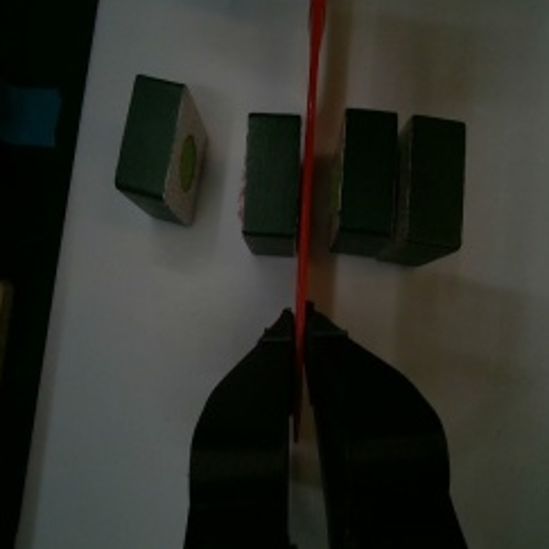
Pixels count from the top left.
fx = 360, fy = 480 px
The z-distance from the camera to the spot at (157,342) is 157 millimetres.
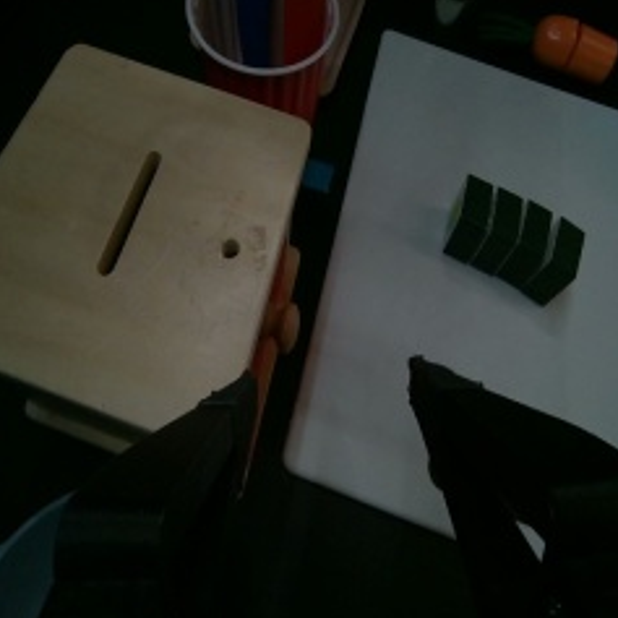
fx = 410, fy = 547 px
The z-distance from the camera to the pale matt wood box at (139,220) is 195 millimetres.
